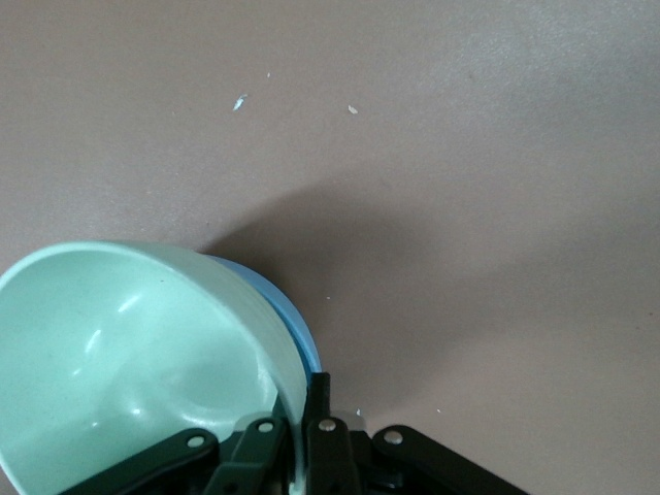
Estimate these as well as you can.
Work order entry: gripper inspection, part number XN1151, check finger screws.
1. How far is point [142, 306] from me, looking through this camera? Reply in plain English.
The camera is separated from point [142, 306] by 17.6 centimeters.
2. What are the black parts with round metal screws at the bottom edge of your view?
The gripper's fingers
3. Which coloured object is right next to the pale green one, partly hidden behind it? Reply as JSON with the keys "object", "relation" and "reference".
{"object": "blue rounded object", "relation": "next to", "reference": "pale green object"}
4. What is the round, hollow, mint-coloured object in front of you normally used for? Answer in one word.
Holding
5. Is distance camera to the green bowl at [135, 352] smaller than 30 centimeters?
Yes.
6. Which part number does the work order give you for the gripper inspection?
XN1151
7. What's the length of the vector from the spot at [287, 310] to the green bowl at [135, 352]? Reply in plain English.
As the crow flies, the spot at [287, 310] to the green bowl at [135, 352] is 7.1 centimeters.
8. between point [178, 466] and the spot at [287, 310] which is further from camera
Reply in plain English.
In terms of distance to the camera, between point [178, 466] and the spot at [287, 310] the larger belongs to the spot at [287, 310].
